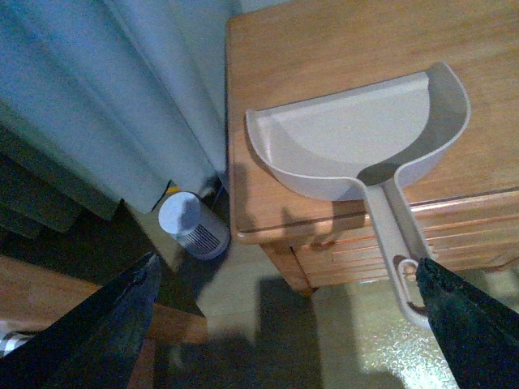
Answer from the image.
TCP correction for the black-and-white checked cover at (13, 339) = Left: 0.255 meters, down: 0.215 meters
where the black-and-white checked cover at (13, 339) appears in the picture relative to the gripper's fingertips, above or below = Below
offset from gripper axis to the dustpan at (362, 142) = Right: 0.111 meters, down: 0.060 meters
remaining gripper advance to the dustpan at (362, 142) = 0.276 meters
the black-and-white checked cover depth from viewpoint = 0.322 meters
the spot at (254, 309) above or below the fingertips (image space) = Below
